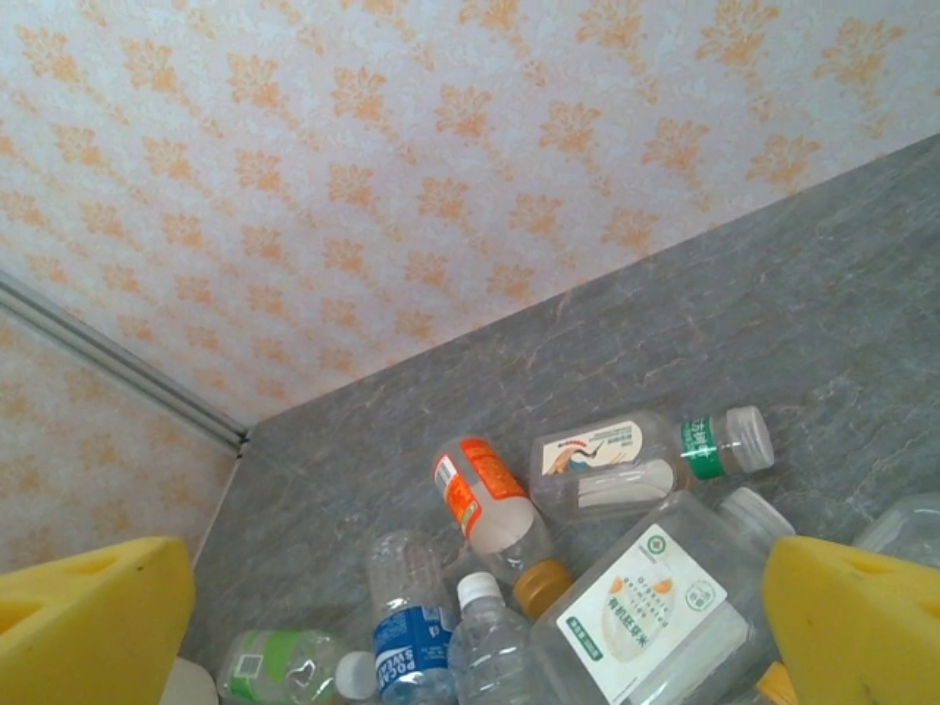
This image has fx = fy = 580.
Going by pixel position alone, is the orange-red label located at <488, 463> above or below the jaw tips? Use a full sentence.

The orange-red label located at <488, 463> appears above the jaw tips in the photo.

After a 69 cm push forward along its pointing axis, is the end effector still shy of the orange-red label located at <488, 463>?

No.

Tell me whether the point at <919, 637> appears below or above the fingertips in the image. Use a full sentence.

In the image, the point at <919, 637> is below the fingertips.

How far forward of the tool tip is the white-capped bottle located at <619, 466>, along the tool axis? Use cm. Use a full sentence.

Only counting the approach direction, the white-capped bottle located at <619, 466> is forward of the fingertip plane by 24 cm.

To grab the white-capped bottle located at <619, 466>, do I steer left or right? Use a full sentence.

To grasp the white-capped bottle located at <619, 466>, the jaws have to slide right.

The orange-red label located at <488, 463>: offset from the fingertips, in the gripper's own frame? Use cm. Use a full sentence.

The gripper should go 1 cm to the right, 22 cm down and 31 cm forward.

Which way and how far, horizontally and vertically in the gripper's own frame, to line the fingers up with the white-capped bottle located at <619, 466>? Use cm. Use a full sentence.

The gripper should go 10 cm to the right and 17 cm down.

